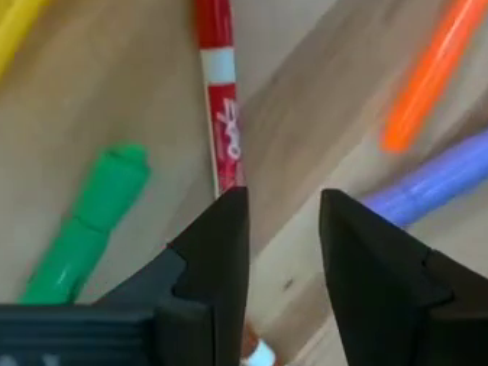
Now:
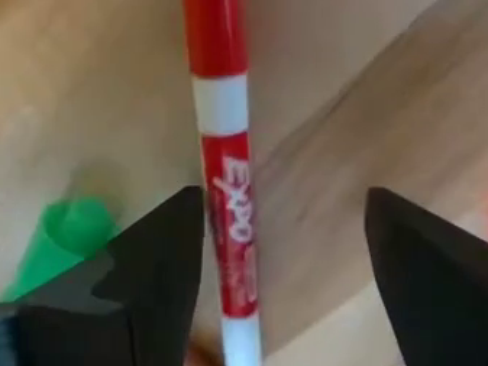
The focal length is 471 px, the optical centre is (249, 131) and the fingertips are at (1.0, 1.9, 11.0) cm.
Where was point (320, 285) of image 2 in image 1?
[283, 198]
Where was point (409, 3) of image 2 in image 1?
[311, 14]
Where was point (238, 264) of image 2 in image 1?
[232, 175]
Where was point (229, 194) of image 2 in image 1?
[226, 124]
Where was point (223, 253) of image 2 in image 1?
[223, 167]
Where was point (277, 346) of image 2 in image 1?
[256, 252]
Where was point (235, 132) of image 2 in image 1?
[229, 83]
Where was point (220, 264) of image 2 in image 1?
[220, 175]
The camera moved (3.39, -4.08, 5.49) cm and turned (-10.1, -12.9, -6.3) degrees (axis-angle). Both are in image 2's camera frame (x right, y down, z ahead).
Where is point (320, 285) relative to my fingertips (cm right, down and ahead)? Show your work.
In image 1: (283, 198)
Lens distortion: small
Corrected for the turn = (283, 198) rotated by (10.1, 12.9, 6.3) degrees = (389, 125)
Shift in y = 125 - 285 = -160 px
Pixels from centre = 125 - 131 = -6 px
Depth = (focal length * move down - pixels from centre * move ahead) / shift = (471 * (-4.08) - (-6) * 5.49) / (-160) = (-1921.68 - (-32.94)) / (-160) = -1888.74 / (-160) = 11.8 cm
Right of the camera = (x - centre x) * depth / focal length = (320 - 249) * 11.8 / 471 = 1.8 cm
Down from the camera = (y - centre y) * depth / focal length = (285 - 131) * 11.8 / 471 = 3.9 cm
Offset = (right, down, depth) - fingertips = (1.8, 3.9, 11.8) - (1.0, 1.9, 11.0) = (0.8, 2.0, 0.8) cm
Between the fingers? no
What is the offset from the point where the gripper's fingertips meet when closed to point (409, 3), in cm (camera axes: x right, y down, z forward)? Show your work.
In image 1: (311, 14)
Lens distortion: small
Corrected for the turn = (311, 14) rotated by (10.1, 12.9, 6.3) degrees = (452, -75)
Shift in y = -75 - 3 = -78 px
Pixels from centre = -75 - 131 = -206 px
Depth = (focal length * move down - pixels from centre * move ahead) / shift = (471 * (-4.08) - (-206) * 5.49) / (-78) = (-1921.68 - (-1130.94)) / (-78) = -790.74 / (-78) = 10.1 cm
Right of the camera = (x - centre x) * depth / focal length = (409 - 249) * 10.1 / 471 = 3.4 cm
Down from the camera = (y - centre y) * depth / focal length = (3 - 131) * 10.1 / 471 = -2.7 cm
Offset = (right, down, depth) - fingertips = (3.4, -2.7, 10.1) - (1.0, 1.9, 11.0) = (2.4, -4.6, -0.9) cm
Between the fingers? no
